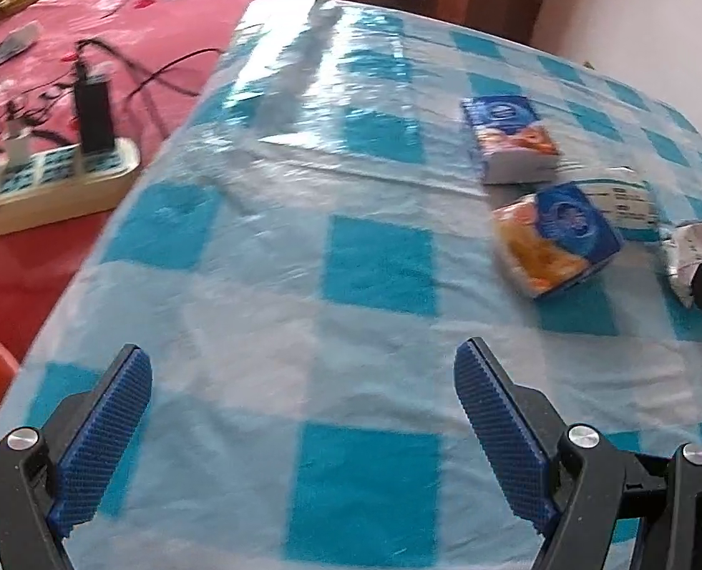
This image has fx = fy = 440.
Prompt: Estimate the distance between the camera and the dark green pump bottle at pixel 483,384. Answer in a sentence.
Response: I can't find the dark green pump bottle in this picture.

Prompt: What's the depth to the surface at 97,65? Tell me briefly.
Response: Depth: 0.486 metres.

